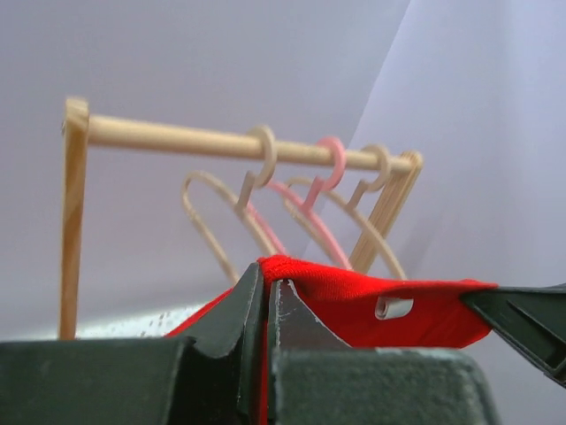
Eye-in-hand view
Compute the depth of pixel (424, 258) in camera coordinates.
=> 81.4 centimeters
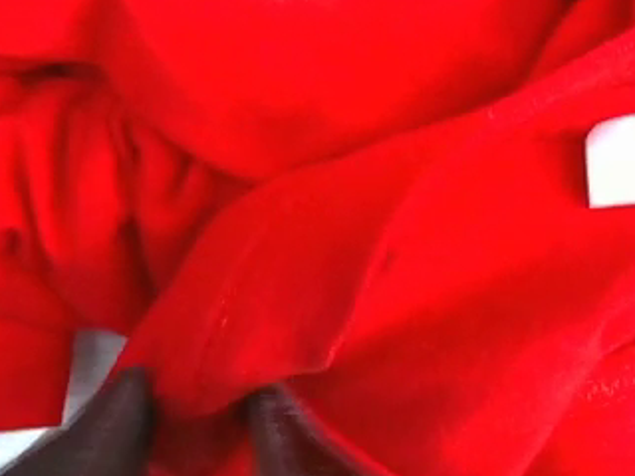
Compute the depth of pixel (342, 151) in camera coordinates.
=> 13.1 centimeters
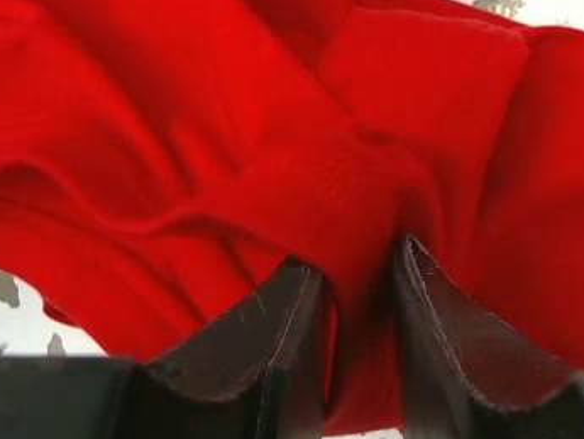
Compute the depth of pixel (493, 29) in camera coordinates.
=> 17.2 centimeters
